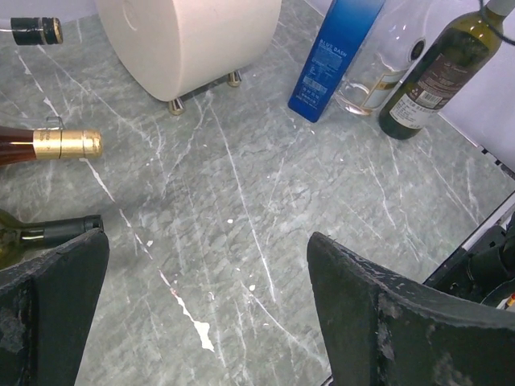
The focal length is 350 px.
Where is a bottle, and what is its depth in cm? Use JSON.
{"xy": [467, 43], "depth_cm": 45.5}
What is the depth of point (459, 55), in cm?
46.4
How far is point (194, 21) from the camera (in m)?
0.393
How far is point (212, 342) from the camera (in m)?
0.399
